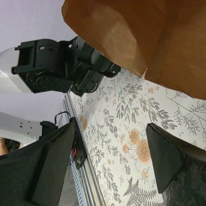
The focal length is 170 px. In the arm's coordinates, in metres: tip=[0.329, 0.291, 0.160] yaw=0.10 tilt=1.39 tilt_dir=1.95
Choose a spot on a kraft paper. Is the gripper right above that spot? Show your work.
Kraft paper: pixel (173, 38)
Spot straight below the gripper: (204, 140)
Error right in the image ~ 0.015 m (as if seen from straight overhead; perspective puts the point's pixel left of the landing spot)
Error up in the image ~ 0.135 m
Image right, in the arm's axes = (cos(yaw), sin(yaw)) = (cos(0.10), sin(0.10)) = (0.995, 0.100)
Image up, in the arm's axes = (-sin(yaw), cos(yaw)) = (-0.100, 0.995)
Move = error right * image right + error up * image up = 0.015 * (0.995, 0.100) + 0.135 * (-0.100, 0.995) = (0.001, 0.136) m
Goal = tip + move = (0.329, 0.291) + (0.001, 0.136) = (0.330, 0.427) m
Distance to move = sqrt(0.001**2 + 0.136**2) = 0.136 m
Lined up (within 0.02 m)? 0.136 >= 0.02, so no
